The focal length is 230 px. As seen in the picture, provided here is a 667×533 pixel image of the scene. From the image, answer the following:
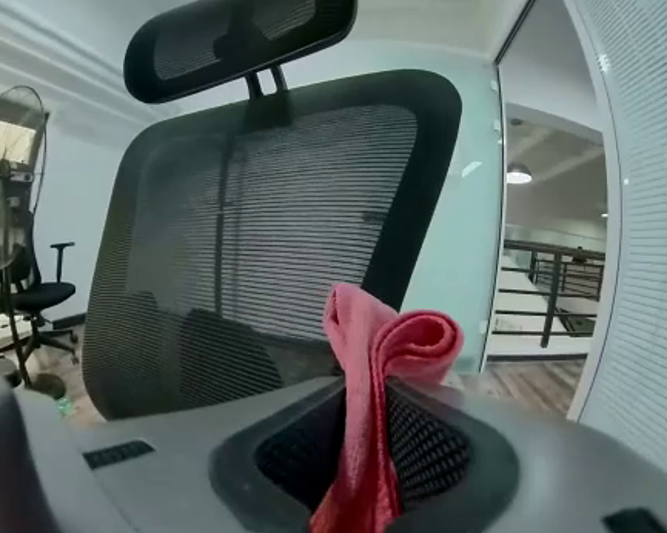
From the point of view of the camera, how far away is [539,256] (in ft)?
4.874

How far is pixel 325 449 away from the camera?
85mm

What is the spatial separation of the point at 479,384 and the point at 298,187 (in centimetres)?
165.1

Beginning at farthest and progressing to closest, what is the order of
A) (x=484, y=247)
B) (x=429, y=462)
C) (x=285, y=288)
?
1. (x=484, y=247)
2. (x=285, y=288)
3. (x=429, y=462)

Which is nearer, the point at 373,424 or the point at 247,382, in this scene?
the point at 373,424

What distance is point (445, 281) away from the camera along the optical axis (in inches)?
53.39

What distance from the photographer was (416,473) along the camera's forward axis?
7.1 centimetres

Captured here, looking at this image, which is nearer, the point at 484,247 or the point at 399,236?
the point at 399,236

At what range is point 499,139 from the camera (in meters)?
1.188

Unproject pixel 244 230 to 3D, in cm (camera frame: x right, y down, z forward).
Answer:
(-9.7, -3.9, 24.9)

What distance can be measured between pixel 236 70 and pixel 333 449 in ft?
1.269

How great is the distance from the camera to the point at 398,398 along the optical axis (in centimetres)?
9.0

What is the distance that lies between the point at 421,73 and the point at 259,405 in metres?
0.295

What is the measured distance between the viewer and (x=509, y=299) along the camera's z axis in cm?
156.2

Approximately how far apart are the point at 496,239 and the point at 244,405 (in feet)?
5.227

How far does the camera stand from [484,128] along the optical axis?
1.214m

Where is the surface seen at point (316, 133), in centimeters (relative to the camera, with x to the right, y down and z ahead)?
(-2.2, -14.5, 23.6)

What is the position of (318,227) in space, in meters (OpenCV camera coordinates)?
(-0.015, -0.037, 0.217)

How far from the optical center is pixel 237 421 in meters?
0.064

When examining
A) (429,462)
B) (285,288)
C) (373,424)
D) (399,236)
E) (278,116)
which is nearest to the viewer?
(429,462)

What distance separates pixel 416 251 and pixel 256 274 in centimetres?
15.1

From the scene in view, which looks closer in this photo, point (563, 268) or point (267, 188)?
point (267, 188)

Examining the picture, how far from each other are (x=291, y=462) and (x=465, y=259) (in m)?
1.508
